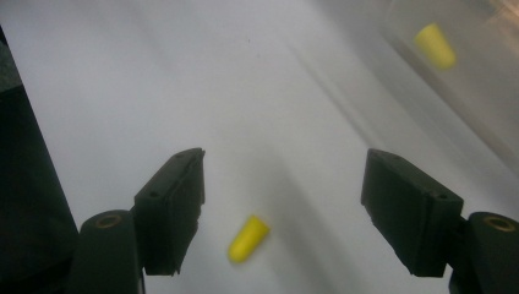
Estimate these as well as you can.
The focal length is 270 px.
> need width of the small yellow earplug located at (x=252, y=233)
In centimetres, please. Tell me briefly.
It's about 1.1 centimeters across.
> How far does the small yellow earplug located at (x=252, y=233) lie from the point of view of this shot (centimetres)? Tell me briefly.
The camera is 13.5 centimeters from the small yellow earplug located at (x=252, y=233).
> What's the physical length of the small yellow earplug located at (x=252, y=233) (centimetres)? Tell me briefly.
Roughly 2.5 centimeters.
